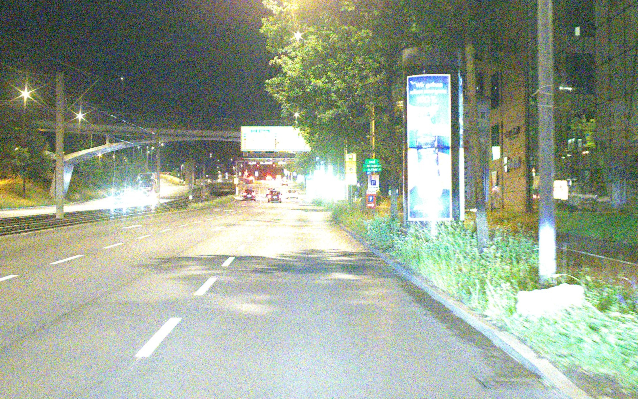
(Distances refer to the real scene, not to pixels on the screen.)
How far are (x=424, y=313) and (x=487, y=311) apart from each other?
1258 millimetres

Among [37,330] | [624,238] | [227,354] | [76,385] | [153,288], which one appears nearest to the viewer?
[76,385]

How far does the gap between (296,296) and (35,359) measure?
6450mm

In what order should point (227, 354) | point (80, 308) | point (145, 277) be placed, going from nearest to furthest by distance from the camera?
point (227, 354)
point (80, 308)
point (145, 277)

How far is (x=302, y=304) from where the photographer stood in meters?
14.8

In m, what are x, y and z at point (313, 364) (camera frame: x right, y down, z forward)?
(-0.03, 1.45, 9.80)

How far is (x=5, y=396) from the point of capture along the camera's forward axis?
8.10m

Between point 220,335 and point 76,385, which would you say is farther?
point 220,335

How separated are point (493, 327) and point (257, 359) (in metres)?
3.03

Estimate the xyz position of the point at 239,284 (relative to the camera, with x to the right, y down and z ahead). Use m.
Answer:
(-1.19, 1.37, 17.61)

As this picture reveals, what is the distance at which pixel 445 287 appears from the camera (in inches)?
668

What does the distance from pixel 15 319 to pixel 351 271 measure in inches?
374

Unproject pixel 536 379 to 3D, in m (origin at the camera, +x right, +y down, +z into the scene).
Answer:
(1.78, 1.48, 9.22)

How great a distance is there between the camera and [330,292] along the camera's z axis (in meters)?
16.6

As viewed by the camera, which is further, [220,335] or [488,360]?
[220,335]

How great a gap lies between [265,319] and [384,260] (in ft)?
36.2

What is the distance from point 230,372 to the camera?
30.7ft

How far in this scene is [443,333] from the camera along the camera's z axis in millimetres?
12008

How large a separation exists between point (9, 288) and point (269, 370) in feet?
25.4

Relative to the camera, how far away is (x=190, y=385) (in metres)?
8.65

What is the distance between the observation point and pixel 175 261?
22437mm

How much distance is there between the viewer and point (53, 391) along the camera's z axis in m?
8.28

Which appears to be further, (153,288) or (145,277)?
(145,277)
